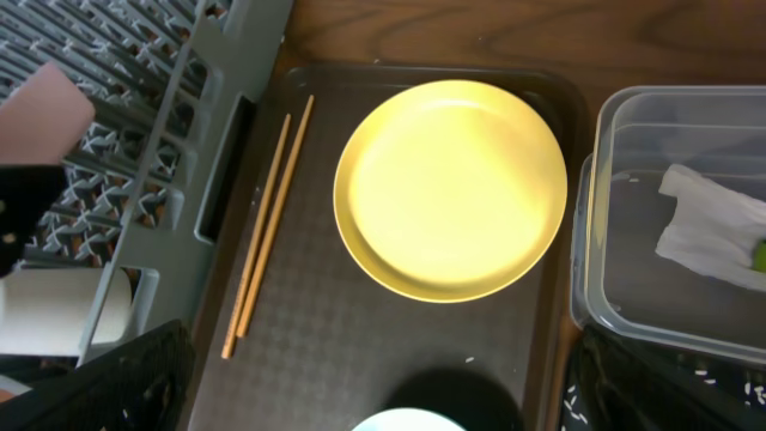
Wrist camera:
Is the dark brown serving tray at 344,339 at a distance of less than 600 millimeters from the tips of the gripper fingers?
Answer: yes
In a straight line, how far is the white napkin at 713,232 from the fingertips in millimeters?
Answer: 268 millimeters
